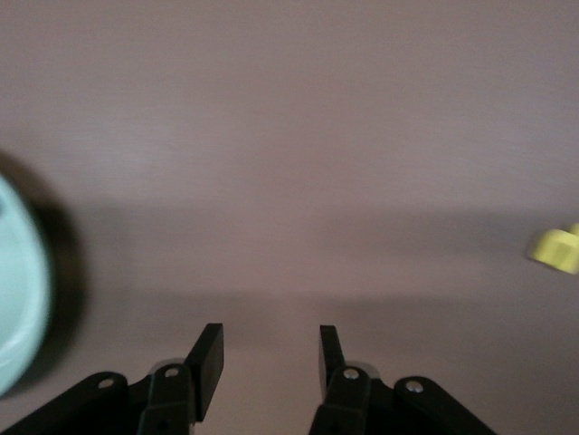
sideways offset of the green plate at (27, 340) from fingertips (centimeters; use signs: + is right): -17
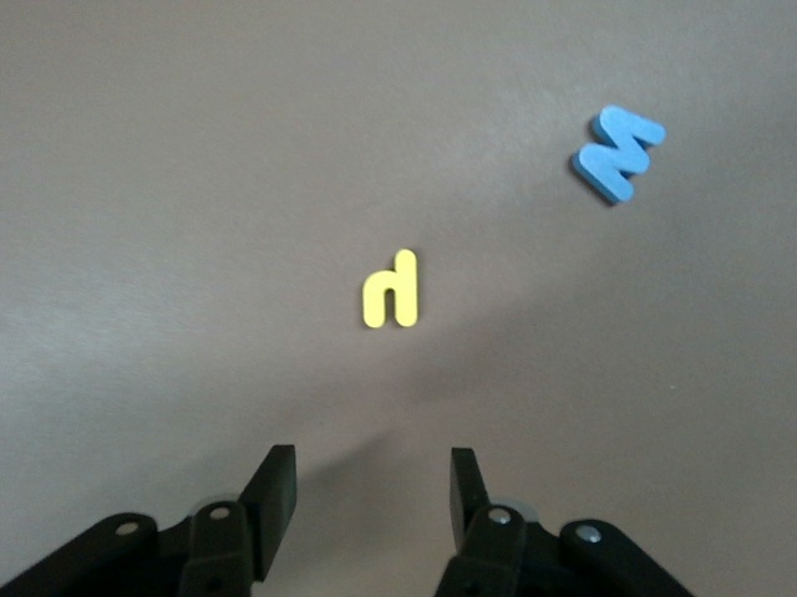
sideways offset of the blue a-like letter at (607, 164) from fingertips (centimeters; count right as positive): +10
